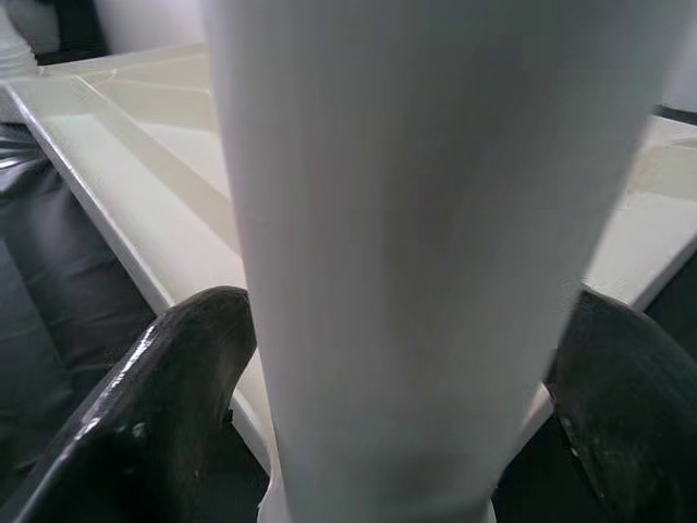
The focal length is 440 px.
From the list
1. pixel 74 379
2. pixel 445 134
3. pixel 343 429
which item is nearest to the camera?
pixel 445 134

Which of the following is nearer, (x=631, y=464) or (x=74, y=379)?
(x=631, y=464)

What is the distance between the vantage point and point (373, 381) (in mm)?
54

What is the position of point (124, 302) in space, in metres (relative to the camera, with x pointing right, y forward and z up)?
(-0.102, 0.200, -0.020)

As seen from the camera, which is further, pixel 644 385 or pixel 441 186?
pixel 644 385

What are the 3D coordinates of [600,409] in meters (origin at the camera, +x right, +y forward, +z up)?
(0.039, 0.067, -0.023)

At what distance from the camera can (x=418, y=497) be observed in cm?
6.6

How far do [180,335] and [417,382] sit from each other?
37 millimetres

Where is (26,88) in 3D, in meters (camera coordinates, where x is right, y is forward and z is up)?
(-0.222, 0.303, 0.118)

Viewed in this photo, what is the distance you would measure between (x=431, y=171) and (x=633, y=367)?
0.164ft

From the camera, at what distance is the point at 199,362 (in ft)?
0.227

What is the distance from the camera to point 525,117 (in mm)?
38

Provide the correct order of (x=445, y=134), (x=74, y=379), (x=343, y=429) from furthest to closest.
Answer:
(x=74, y=379) > (x=343, y=429) > (x=445, y=134)

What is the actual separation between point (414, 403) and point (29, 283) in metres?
0.221

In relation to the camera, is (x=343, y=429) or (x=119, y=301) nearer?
(x=343, y=429)

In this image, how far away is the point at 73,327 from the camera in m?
0.191

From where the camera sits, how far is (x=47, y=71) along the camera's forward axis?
1.031ft

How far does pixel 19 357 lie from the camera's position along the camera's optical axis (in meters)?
0.179

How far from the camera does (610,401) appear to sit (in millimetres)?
66

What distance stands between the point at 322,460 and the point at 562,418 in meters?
0.043

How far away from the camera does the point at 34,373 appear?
174mm

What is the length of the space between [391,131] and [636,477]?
63mm

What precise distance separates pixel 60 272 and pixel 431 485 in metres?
0.214
